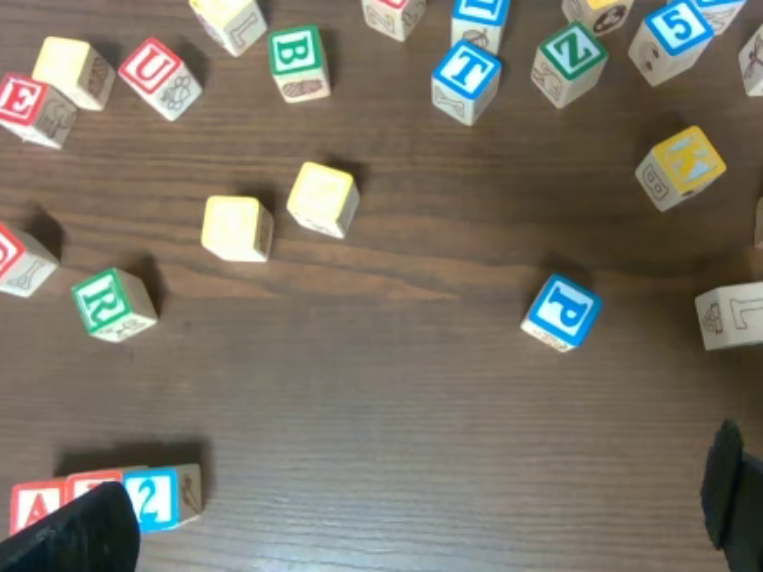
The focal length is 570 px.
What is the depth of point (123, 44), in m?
0.376
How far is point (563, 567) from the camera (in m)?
0.302
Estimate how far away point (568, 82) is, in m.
0.322
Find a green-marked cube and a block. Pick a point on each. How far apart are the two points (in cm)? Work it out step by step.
Green-marked cube: at (112, 299), depth ≈ 31.1 cm
Block: at (737, 307), depth ≈ 29.1 cm
Offset across the image ≈ 33.3 cm
Depth offset = 31.1 − 29.1 = 2.0 cm
Straight-line distance = √(offset across the image² + depth offset²) = √(33.3² + 2.0²) = 33.4 cm
